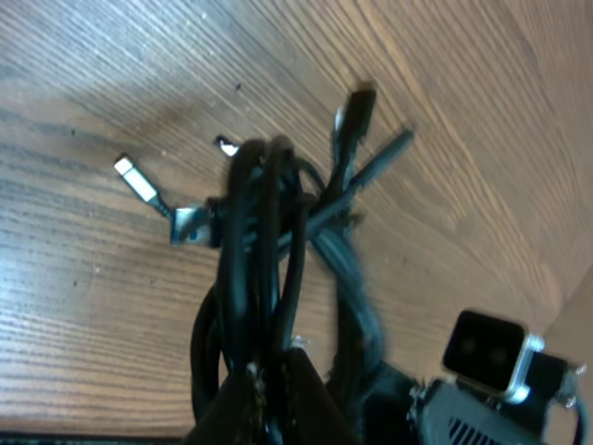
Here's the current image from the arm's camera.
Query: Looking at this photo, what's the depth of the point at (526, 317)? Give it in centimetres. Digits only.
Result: 73.5
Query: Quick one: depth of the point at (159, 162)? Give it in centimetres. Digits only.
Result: 24.0
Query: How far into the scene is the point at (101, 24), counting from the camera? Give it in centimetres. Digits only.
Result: 19.6
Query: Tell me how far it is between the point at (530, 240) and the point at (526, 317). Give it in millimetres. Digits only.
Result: 208
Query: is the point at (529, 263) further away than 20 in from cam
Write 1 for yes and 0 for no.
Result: 1
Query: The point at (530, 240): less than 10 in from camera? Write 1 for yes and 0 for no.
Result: 0
